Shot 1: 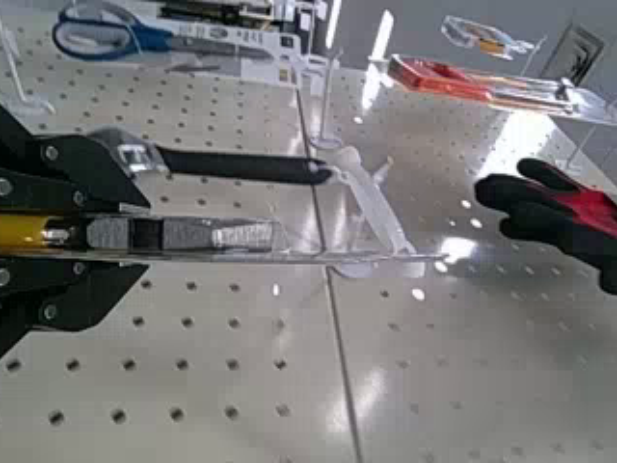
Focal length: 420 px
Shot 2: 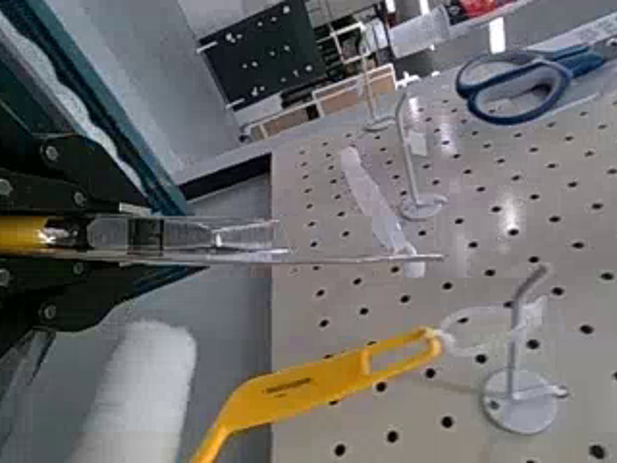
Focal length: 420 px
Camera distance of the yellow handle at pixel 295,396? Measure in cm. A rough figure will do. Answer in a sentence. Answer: Its depth is about 17 cm.
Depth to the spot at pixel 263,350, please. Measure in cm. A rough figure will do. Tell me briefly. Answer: Roughly 33 cm.
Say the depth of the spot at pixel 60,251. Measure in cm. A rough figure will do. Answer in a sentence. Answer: That's 11 cm.
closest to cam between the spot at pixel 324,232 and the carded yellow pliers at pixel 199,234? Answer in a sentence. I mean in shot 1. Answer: The carded yellow pliers at pixel 199,234 are nearer the lens.
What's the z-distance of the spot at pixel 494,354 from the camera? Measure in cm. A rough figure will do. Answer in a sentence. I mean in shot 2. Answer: I'd estimate 23 cm.
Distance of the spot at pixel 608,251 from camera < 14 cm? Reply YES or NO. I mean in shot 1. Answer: NO.
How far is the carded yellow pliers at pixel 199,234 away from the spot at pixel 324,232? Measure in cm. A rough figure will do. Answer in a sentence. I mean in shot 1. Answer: I'd say 23 cm.
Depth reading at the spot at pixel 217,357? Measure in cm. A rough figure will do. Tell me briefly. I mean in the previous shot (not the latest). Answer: Roughly 25 cm from the viewpoint.
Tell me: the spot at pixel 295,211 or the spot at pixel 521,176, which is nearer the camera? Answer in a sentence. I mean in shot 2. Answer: Pretty sure it's the spot at pixel 521,176.
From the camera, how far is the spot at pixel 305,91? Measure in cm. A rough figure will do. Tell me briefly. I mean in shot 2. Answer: 454 cm, roughly.
